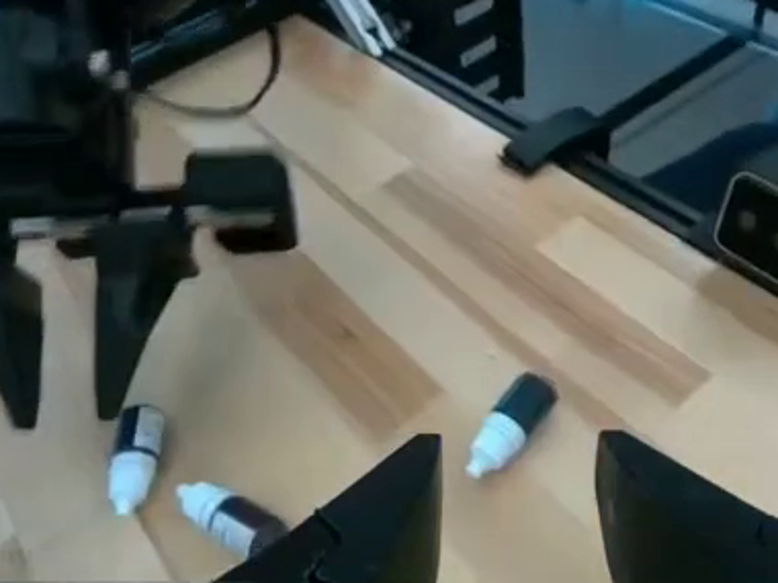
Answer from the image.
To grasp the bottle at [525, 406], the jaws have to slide right.
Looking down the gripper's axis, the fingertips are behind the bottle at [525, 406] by 0.145m.
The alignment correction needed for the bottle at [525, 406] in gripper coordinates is 0.014m to the right and 0.056m down.
